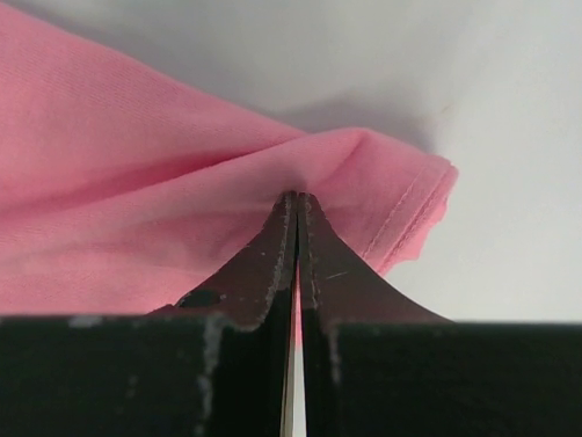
If I'm looking through this camera, how far away is the spot at (523, 378) in mm?
=> 33
Range to the spot at (205, 158) in mm?
=> 141
How much further from the lens than the spot at (86, 62) is the spot at (291, 198) in mm?
=> 31
Depth reading at the spot at (324, 237) in mm?
=> 109
Check the photo: how much farther is the spot at (548, 159) than the spot at (434, 188) in mm?
=> 39
Not the pixel distance, the real one: how far is the spot at (86, 62) from the spot at (291, 198) in mm?
=> 71
